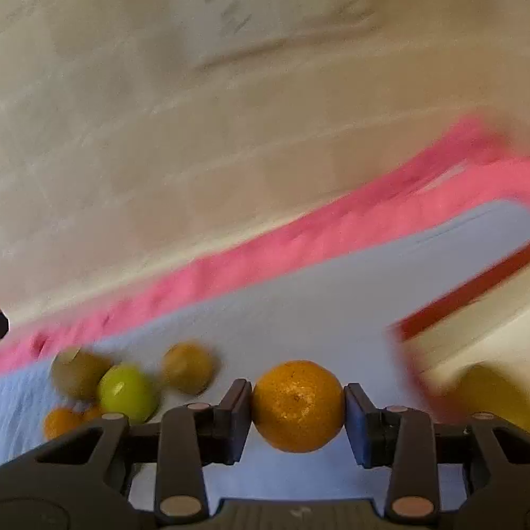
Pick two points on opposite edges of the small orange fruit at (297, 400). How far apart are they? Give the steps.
Physical size ≈ 3.0 cm
Edges: (297, 361), (297, 452)
Size in pixels = 452 − 361 = 91 px
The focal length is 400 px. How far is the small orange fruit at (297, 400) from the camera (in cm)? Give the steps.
Depth = focal length × physical size / size in pixels = 400 × 3.0 / 91 = 13.2 cm
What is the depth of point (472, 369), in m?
0.215
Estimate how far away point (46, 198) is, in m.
0.350
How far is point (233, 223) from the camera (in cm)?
42.1
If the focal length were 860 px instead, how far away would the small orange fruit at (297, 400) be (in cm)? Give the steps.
Depth = focal length × physical size / size in pixels = 860 × 3.0 / 91 = 28.4 cm
